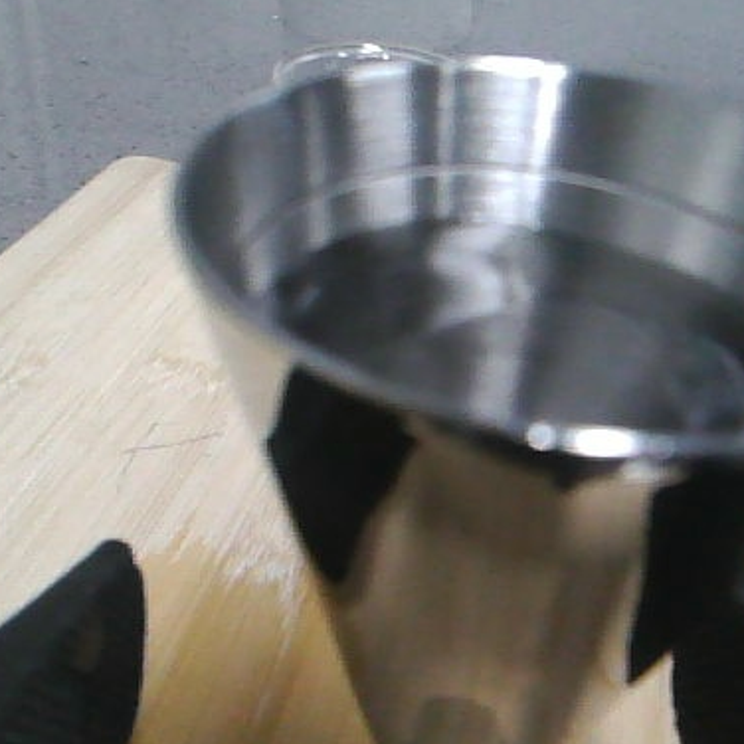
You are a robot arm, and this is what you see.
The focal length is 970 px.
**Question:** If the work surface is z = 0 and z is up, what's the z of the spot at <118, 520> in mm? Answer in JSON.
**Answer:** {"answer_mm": 18}

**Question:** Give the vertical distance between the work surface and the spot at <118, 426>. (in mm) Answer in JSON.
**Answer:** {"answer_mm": 18}

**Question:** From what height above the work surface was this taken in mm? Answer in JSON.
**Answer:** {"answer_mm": 160}

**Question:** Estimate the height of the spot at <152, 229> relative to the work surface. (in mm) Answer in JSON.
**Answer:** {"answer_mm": 18}

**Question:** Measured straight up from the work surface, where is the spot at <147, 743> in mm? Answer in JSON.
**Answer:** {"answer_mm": 18}

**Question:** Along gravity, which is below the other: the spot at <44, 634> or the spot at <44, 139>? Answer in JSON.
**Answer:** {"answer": "spot at <44, 139>"}

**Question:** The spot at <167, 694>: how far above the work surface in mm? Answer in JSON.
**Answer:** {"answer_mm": 18}

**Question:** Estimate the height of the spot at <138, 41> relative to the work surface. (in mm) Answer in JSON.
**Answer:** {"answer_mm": 0}

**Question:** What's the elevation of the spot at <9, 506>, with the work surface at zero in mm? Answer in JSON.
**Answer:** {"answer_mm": 18}

